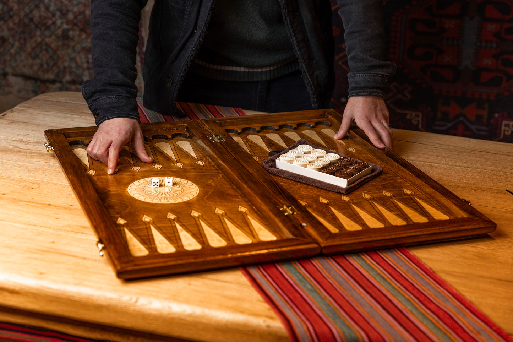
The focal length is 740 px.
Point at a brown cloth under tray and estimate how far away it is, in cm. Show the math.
Pixel: (314, 182)
Edge pixels: (261, 162), (380, 173)
Span in pixels = sqrt((380 - 261)**2 + (173 - 162)**2) = 120 px
Physical span ~ 20.8 cm
Distance from the camera = focal length * physical span / span in pixels = 740 * 20.8 / 120 = 128.3 cm
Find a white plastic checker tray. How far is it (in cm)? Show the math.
Pixel: (322, 175)
Edge pixels: (276, 167), (369, 173)
Span in pixels = sqrt((369 - 276)**2 + (173 - 167)**2) = 93 px
Physical span ~ 16.1 cm
Distance from the camera = focal length * physical span / span in pixels = 740 * 16.1 / 93 = 128.1 cm
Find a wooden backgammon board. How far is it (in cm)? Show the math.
Pixel: (251, 196)
Edge pixels: (72, 187), (494, 224)
Span in pixels = sqrt((494 - 72)**2 + (224 - 187)**2) = 424 px
Physical span ~ 68.4 cm
Distance from the camera = focal length * physical span / span in pixels = 740 * 68.4 / 424 = 119.4 cm
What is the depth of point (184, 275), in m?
1.035
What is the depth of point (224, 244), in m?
1.074
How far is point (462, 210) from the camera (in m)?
1.189
